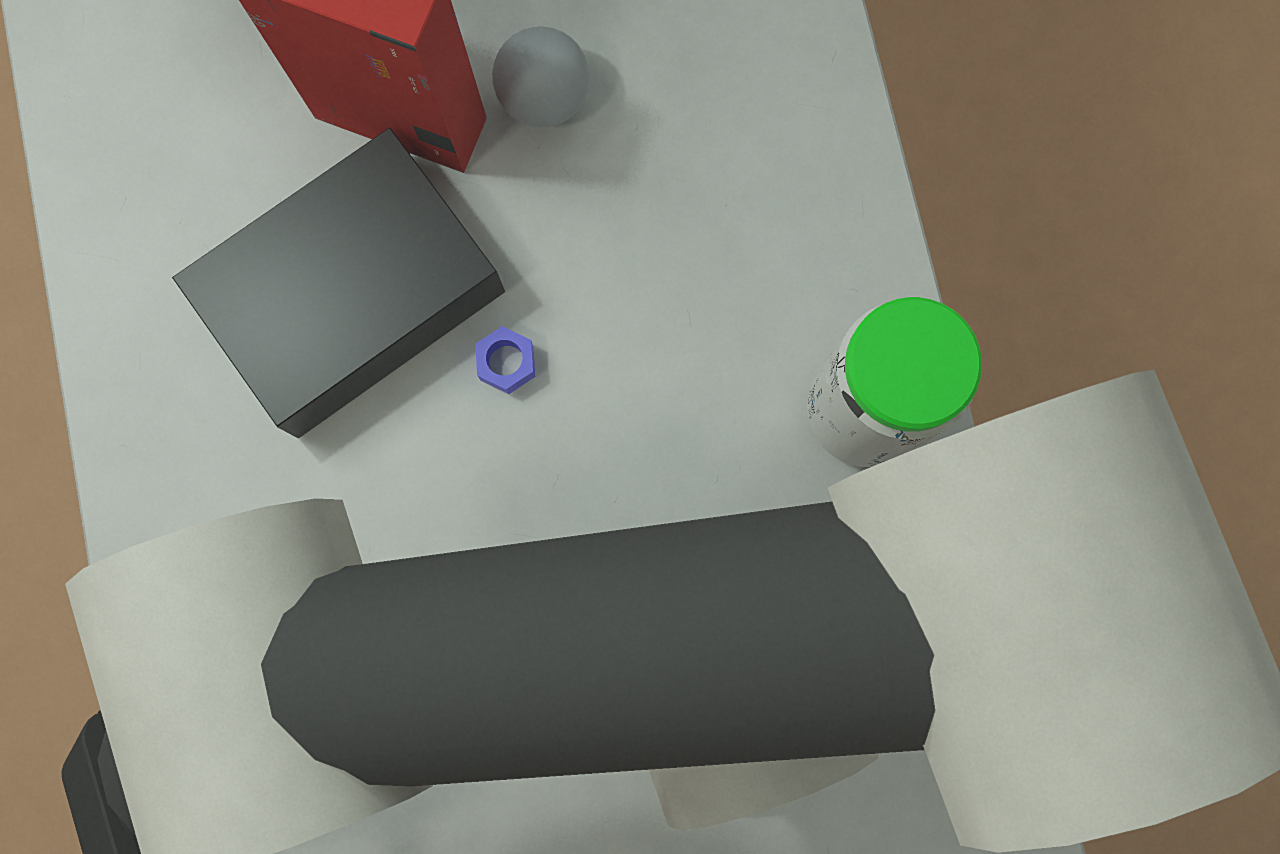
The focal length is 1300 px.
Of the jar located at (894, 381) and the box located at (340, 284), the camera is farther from the box.
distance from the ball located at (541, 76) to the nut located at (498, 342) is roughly 15.2 centimeters
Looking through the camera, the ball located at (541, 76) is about 73.3 centimeters away.
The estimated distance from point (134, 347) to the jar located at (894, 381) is 44.3 centimeters.
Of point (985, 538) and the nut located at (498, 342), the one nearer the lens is point (985, 538).
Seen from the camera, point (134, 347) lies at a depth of 76.6 centimeters.
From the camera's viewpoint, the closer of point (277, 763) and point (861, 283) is point (277, 763).
